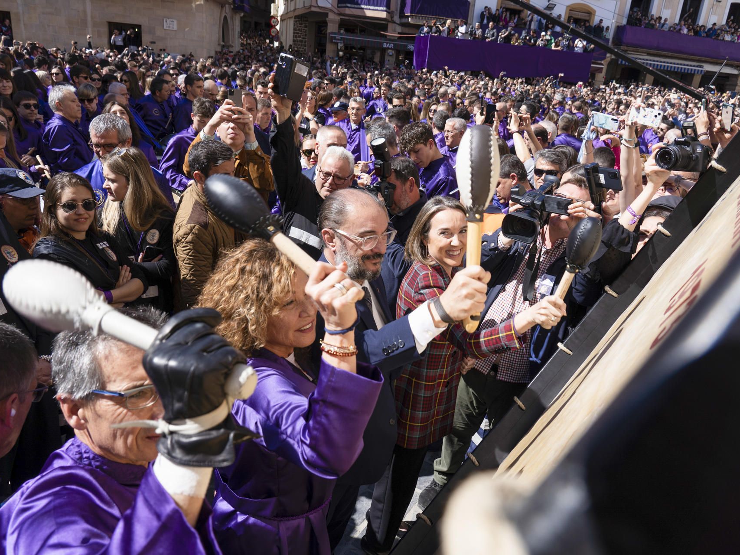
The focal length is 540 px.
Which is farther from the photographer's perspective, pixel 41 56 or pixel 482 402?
pixel 41 56

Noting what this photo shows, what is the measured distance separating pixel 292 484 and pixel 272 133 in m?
2.34

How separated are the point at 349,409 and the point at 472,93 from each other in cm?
982

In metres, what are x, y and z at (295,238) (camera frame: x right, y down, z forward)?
(-0.34, -0.18, 2.50)

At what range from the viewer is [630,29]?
1459 inches

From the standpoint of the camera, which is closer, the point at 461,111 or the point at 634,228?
the point at 634,228

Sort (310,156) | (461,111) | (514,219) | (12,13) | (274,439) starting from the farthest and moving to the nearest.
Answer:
(12,13) > (461,111) > (310,156) > (514,219) > (274,439)

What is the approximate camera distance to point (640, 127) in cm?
822

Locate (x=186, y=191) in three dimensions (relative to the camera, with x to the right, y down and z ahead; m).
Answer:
(-1.10, -0.51, 3.27)

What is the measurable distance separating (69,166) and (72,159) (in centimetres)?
7

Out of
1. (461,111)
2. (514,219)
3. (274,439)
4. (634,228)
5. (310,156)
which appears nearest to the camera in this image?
(274,439)

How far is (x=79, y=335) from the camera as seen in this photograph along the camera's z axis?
1405mm

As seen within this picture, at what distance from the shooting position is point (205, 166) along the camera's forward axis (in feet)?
10.6

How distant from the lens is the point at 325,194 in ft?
11.9

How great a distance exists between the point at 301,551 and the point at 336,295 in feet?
3.09

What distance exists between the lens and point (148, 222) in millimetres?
3313

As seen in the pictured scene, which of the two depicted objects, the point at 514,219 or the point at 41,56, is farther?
the point at 41,56

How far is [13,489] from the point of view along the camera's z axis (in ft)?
7.74

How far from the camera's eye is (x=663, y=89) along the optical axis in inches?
1060

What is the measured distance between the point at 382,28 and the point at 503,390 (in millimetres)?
36881

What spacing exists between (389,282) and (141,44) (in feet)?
90.1

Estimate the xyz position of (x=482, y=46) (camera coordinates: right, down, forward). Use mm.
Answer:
(5432, -11112, 26089)

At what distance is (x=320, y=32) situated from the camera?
38842 mm
